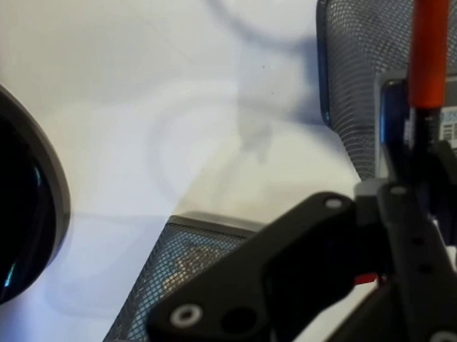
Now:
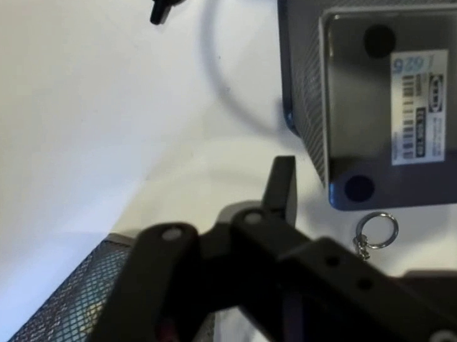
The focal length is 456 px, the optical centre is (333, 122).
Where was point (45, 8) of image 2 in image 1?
[106, 29]
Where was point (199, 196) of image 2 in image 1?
[246, 182]
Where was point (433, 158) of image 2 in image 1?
out of view
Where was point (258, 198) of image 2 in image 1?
[297, 181]
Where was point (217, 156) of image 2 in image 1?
[261, 149]
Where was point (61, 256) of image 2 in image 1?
[129, 233]
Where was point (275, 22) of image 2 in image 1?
[313, 34]
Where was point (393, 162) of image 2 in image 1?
hidden
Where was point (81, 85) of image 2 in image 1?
[141, 94]
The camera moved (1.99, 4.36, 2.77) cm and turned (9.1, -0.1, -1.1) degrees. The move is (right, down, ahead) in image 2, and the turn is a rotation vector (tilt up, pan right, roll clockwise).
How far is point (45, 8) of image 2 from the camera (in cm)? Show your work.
In image 1: (106, 29)
Lens distortion: small
Without the rotation = (106, 29) rotated by (-9.1, 0.1, 1.1) degrees = (113, 99)
Shift in y = 99 - 8 = 91 px
Pixels from centre = 99 - 122 = -23 px
Depth = (focal length * move down - pixels from centre * move ahead) / shift = (456 * 4.36 - (-23) * 2.77) / 91 = (1988.16 - (-63.71)) / 91 = 2051.87 / 91 = 22.5 cm
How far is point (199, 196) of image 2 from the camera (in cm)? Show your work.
In image 1: (246, 182)
Lens distortion: small
Without the rotation = (246, 182) rotated by (-9.1, 0.1, 1.1) degrees = (242, 256)
Shift in y = 256 - 196 = 60 px
Pixels from centre = 256 - 122 = 134 px
Depth = (focal length * move down - pixels from centre * move ahead) / shift = (456 * 4.36 - 134 * 2.77) / 60 = (1988.16 - 371.18) / 60 = 1616.98 / 60 = 26.9 cm
